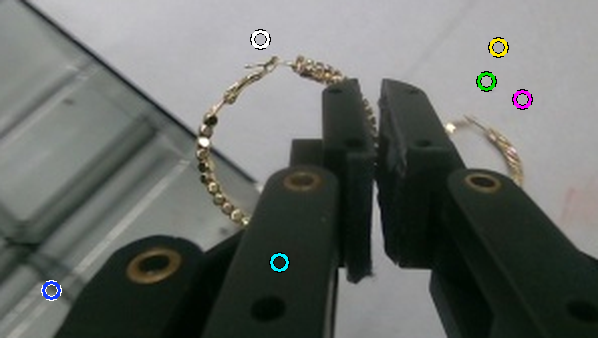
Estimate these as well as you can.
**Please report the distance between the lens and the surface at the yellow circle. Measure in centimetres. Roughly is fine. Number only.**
20

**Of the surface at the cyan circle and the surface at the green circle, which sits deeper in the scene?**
surface at the green circle

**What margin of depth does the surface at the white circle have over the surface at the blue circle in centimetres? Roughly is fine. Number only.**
4

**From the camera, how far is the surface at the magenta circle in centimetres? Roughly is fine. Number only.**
19

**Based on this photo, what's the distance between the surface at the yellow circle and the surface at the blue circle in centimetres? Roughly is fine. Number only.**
21

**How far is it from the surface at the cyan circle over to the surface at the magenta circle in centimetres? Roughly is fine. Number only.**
17

